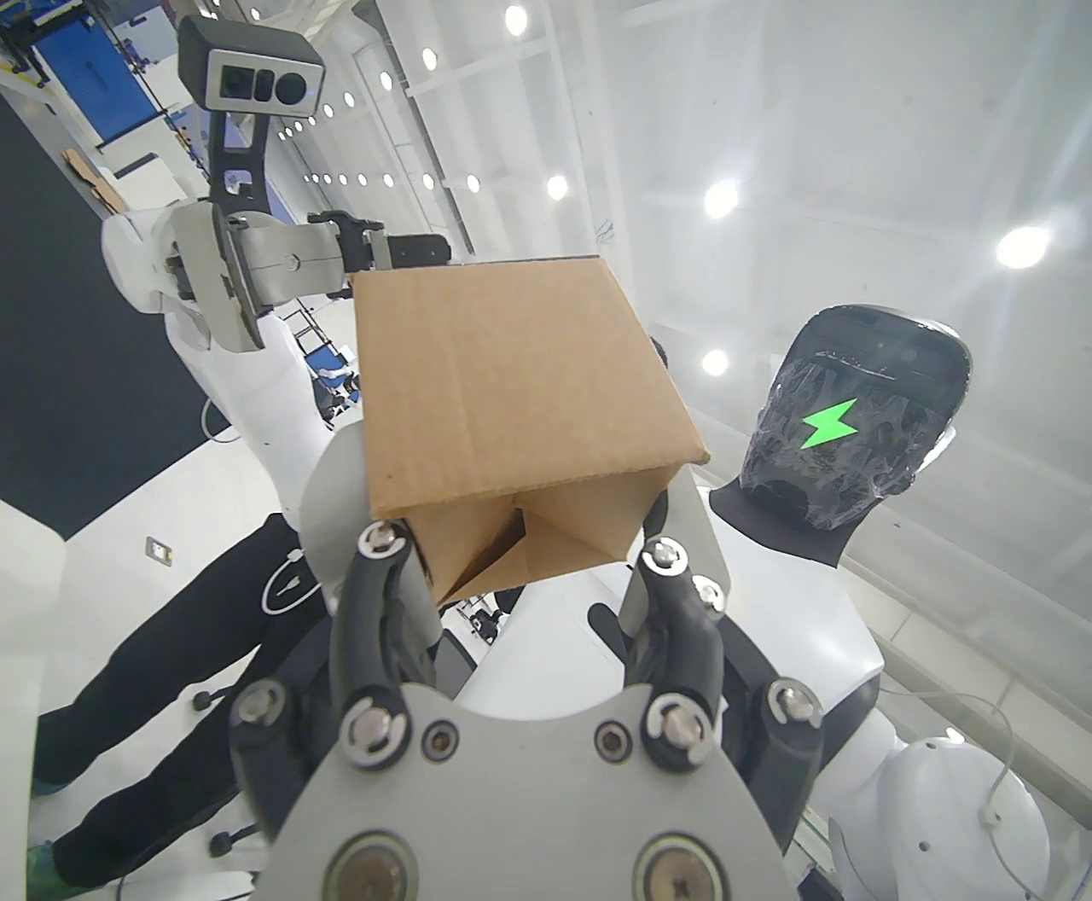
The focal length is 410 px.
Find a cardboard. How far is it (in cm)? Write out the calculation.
Position in the image: (529, 423)
Endpoints: (365, 440), (688, 413)
Apparent span = sqrt((688 - 365)**2 + (440 - 413)**2) = 324 px
Actual span ~ 7.4 cm
Depth = focal length * actual span / apparent span = 410 * 7.4 / 324 = 9.4 cm
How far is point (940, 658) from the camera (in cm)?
407.3
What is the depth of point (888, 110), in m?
2.391
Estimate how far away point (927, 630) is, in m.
4.332
